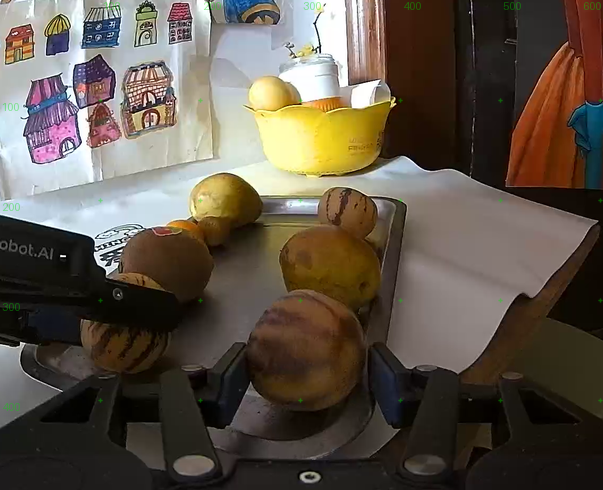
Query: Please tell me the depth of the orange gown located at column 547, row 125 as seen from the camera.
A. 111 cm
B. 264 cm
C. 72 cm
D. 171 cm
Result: C.
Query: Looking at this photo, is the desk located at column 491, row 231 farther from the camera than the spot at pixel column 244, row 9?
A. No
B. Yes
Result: A.
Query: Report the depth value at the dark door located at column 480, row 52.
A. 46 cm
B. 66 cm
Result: B.
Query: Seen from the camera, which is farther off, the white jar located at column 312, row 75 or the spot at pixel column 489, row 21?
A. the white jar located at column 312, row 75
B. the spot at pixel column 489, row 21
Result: B.
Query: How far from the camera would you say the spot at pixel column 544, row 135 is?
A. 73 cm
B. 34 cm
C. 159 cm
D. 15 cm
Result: A.
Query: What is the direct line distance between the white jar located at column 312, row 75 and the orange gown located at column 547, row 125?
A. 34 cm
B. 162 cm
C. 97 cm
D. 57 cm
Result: D.
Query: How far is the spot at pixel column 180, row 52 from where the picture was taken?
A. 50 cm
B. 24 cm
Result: A.
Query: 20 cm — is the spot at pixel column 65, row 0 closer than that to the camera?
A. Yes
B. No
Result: B.
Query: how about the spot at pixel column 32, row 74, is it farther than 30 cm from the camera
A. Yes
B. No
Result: A.
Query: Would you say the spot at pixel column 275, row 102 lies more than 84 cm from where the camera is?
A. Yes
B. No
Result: B.
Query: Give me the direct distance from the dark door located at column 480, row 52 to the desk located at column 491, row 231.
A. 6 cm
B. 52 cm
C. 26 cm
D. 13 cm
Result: B.
